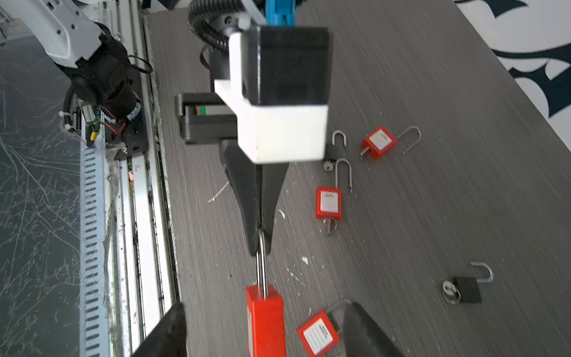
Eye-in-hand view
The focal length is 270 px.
(1) So which is further, the spot at (447, 74) or the spot at (127, 281)?
Solution: the spot at (447, 74)
(2) So which is further, the spot at (516, 268) or the spot at (48, 329)?
Solution: the spot at (516, 268)
(3) So which is further, the spot at (199, 285) or the spot at (317, 89)?
Solution: the spot at (199, 285)
(4) Is the spot at (216, 202) out past 700 millimetres from the camera? (Y/N)
Solution: N
(5) how far between the spot at (216, 202) and the spot at (199, 285)
Roughly is fine. Write numbers in words.
Solution: one hundred nineteen millimetres
(6) How far apart are the spot at (48, 329) and the spot at (127, 281) in real space, point to point? Roughly is fine. Write numbers in words.
Solution: one hundred thirteen millimetres
